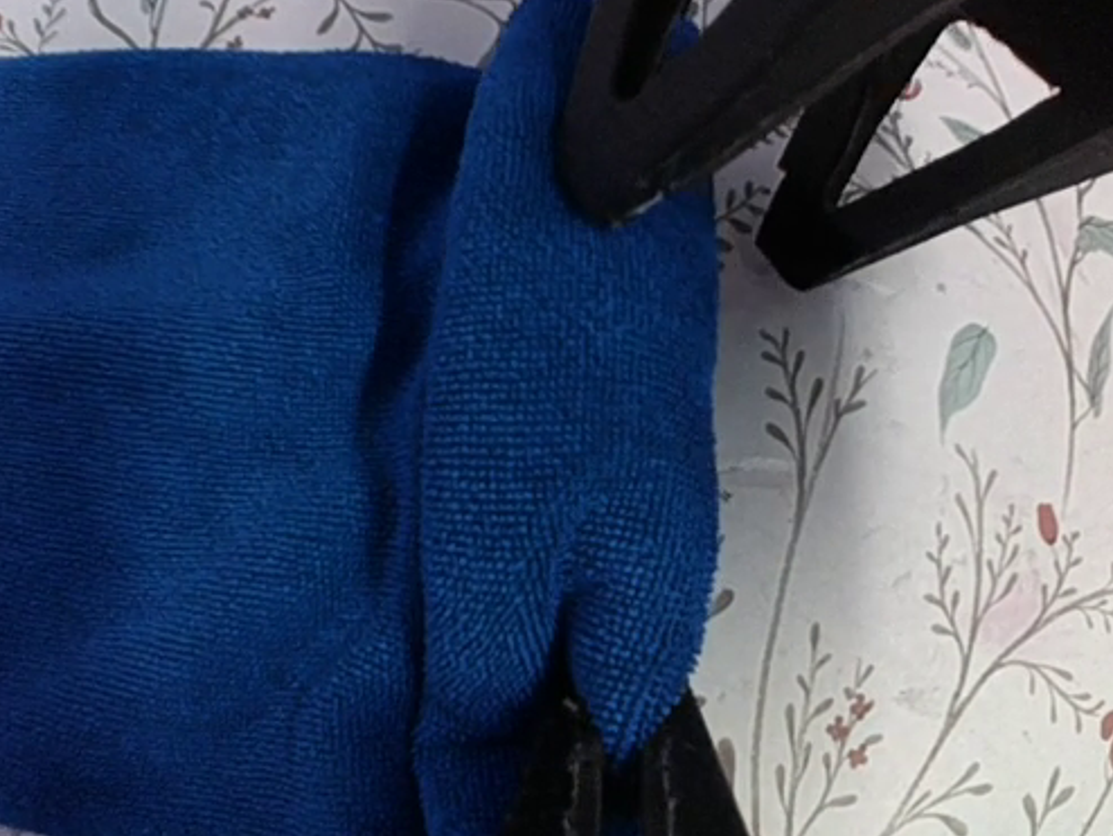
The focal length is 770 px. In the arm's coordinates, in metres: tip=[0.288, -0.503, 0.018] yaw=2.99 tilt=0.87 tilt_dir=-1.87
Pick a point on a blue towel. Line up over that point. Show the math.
Blue towel: pixel (307, 438)
Going straight down, the gripper lands at: (622, 712)
Error right in the picture ≈ -0.046 m
Error up in the picture ≈ 0.037 m
Picture right, in the arm's axes = (cos(yaw), sin(yaw)) = (cos(2.99), sin(2.99)) = (-0.989, 0.151)
Picture up, in the arm's axes = (-sin(yaw), cos(yaw)) = (-0.151, -0.989)
Move = error right · picture right + error up · picture up = -0.046 · (-0.989, 0.151) + 0.037 · (-0.151, -0.989) = (0.040, -0.044) m
Target = tip + move = (0.288, -0.503) + (0.040, -0.044) = (0.328, -0.547) m
Distance to move = √(0.040² + (-0.044)²) = 0.059 m
Lined up already (within 0.02 m)? 0.059 ≥ 0.02, so no
